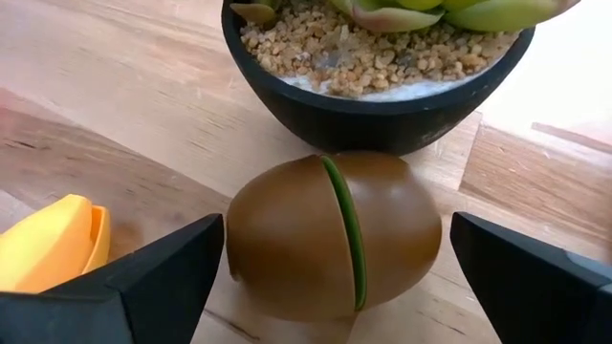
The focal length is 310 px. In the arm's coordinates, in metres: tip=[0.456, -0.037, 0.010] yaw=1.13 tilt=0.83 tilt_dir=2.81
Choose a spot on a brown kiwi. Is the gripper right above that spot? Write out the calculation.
Brown kiwi: at (334, 232)
Going straight down, the gripper lands at: (342, 225)
Gap right in the picture ≈ -0.002 m
Gap up in the picture ≈ -0.011 m
Picture right, in the arm's axes = (cos(yaw), sin(yaw)) = (cos(1.13), sin(1.13)) = (0.427, 0.904)
Picture up, in the arm's axes = (-sin(yaw), cos(yaw)) = (-0.904, 0.427)
Move = gap right × picture right + gap up × picture up = -0.002 × (0.427, 0.904) + (-0.011) × (-0.904, 0.427) = (0.009, -0.007) m
Target = tip + move = (0.456, -0.037) + (0.009, -0.007) = (0.465, -0.044) m
Length of the move = √(0.009² + (-0.007)²) = 0.011 m
Lined up (within 0.02 m)? 0.011 < 0.02, so yes
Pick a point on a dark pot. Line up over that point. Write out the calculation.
Dark pot: at (377, 96)
Going straight down, the gripper lands at: (342, 225)
Gap right in the picture ≈ 0.012 m
Gap up in the picture ≈ 0.022 m
Picture right, in the arm's axes = (cos(yaw), sin(yaw)) = (cos(1.13), sin(1.13)) = (0.427, 0.904)
Picture up, in the arm's axes = (-sin(yaw), cos(yaw)) = (-0.904, 0.427)
Move = gap right × picture right + gap up × picture up = 0.012 × (0.427, 0.904) + 0.022 × (-0.904, 0.427) = (-0.015, 0.020) m
Target = tip + move = (0.456, -0.037) + (-0.015, 0.020) = (0.441, -0.017) m
Length of the move = √((-0.015)² + 0.020²) = 0.025 m
Lined up before moving (within 0.02 m)? 0.025 ≥ 0.02, so no
